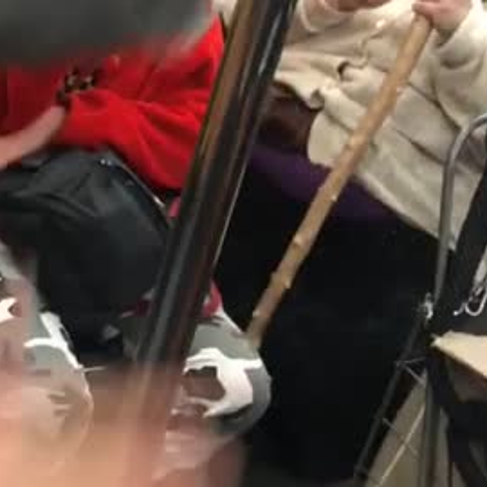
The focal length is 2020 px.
The wooden cane is roughly 0.1 feet across.
The depth of the red hoodie is 9.7 feet.
Width-wise, the black bag near (82, 229) comes in at 0.9 feet.
The estimated depth of the wooden cane from the camera is 10.5 feet.
The camera is separated from the black bag near (82, 229) by 9.4 feet.
